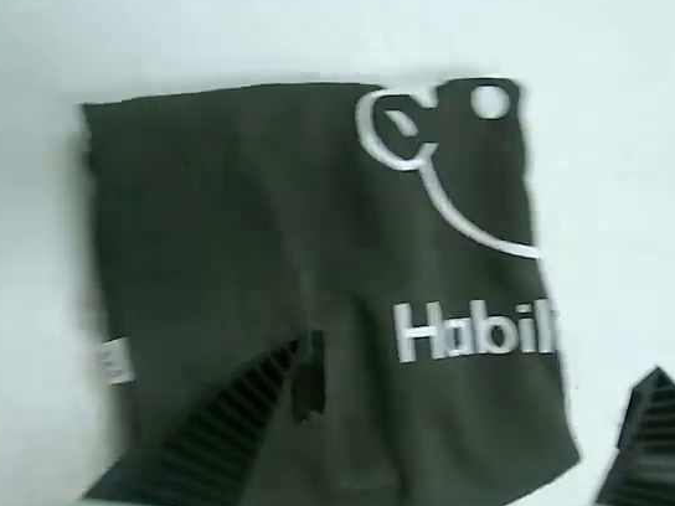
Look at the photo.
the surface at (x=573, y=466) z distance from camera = 8.4 inches.
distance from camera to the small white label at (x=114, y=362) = 7.6 inches.
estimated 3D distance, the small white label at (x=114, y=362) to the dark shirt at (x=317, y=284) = 2.9 inches.
